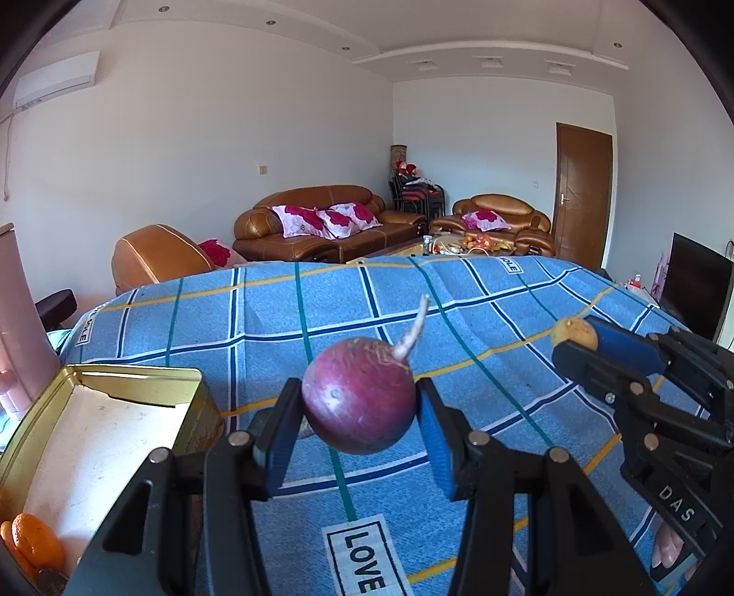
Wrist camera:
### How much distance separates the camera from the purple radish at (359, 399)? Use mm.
93

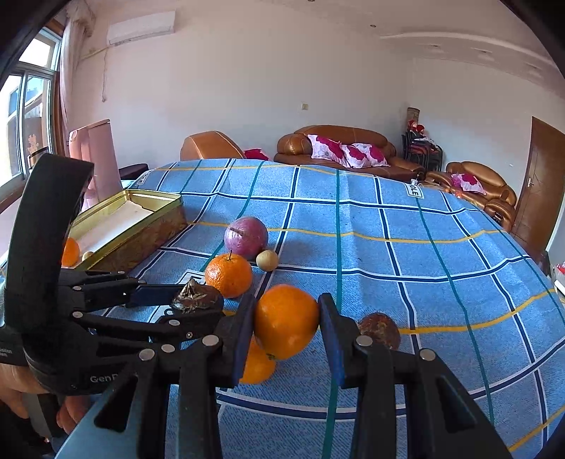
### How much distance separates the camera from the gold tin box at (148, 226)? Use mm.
249

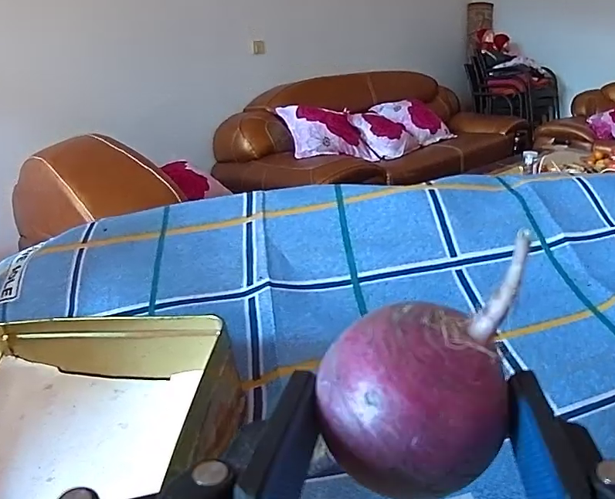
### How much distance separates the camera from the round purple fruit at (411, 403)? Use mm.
90

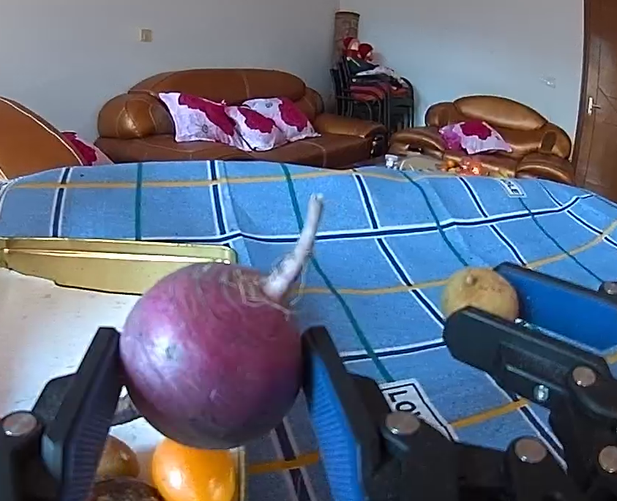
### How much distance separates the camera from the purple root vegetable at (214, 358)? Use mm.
92

